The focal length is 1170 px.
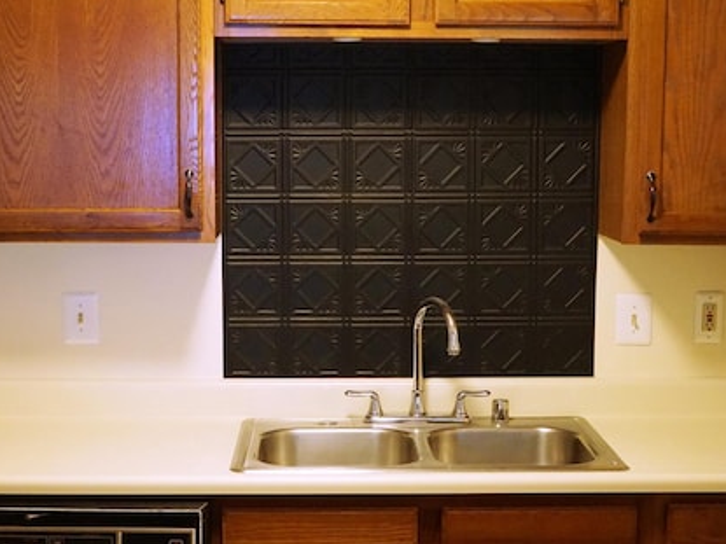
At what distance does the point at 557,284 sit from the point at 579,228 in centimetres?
15

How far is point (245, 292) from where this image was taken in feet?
9.85

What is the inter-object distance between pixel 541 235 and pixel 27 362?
1366 millimetres

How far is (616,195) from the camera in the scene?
2823mm

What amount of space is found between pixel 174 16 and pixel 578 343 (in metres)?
1.32

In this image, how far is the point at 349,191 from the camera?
118 inches

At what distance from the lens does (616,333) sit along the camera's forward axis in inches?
121

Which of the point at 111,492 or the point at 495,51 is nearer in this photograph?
the point at 111,492

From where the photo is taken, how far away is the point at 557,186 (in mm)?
3017

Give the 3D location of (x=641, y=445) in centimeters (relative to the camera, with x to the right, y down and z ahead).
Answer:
(65, 41, 278)

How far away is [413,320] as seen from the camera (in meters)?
3.02

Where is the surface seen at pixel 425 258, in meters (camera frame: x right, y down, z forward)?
(0.16, -0.04, 3.02)

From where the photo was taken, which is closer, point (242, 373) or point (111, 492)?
point (111, 492)

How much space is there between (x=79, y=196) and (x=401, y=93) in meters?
0.86

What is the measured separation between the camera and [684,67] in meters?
2.68

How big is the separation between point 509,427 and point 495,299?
331 millimetres

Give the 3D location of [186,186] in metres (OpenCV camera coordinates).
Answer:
(-0.40, -0.19, 2.61)

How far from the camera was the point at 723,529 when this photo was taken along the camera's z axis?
256 centimetres

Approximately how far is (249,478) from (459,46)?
1.22 m

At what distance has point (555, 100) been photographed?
118 inches

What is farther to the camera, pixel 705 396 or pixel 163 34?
pixel 705 396
